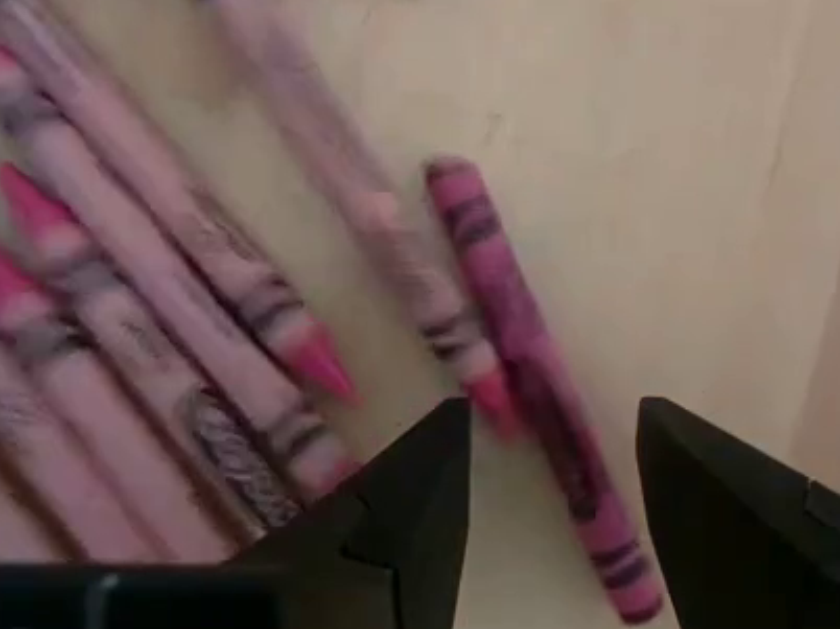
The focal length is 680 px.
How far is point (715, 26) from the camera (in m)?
0.124
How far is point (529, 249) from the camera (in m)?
0.117
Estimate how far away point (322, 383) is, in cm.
10.9
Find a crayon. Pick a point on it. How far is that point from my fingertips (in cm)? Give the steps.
Where the fingertips would meet: at (561, 421), depth ≈ 10.9 cm
Crayon: at (527, 345), depth ≈ 11.3 cm
Ahead = object depth - fingertip depth = 11.3 - 10.9 = 0.4 cm
Right of the fingertips ≈ -0.5 cm
Down from the fingertips ≈ -1.2 cm
Total distance = sqrt(ahead^2 + right^2 + down^2) = sqrt(0.4^2 + (-0.5)^2 + (-1.2)^2) = 1.4 cm
